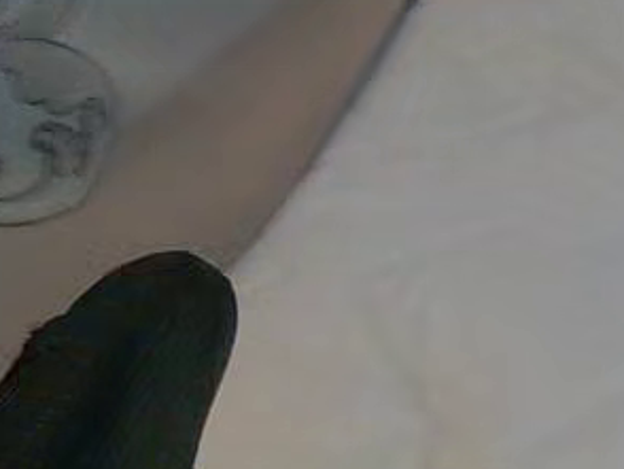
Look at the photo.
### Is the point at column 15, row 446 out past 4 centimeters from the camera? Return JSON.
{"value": true}

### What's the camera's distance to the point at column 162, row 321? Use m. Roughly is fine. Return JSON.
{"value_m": 0.09}

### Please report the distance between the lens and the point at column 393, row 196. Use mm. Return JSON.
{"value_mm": 474}

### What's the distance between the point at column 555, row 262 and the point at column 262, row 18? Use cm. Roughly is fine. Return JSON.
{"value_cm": 21}

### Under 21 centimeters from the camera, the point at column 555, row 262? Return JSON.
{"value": false}

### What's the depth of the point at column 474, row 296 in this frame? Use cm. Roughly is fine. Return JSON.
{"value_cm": 41}

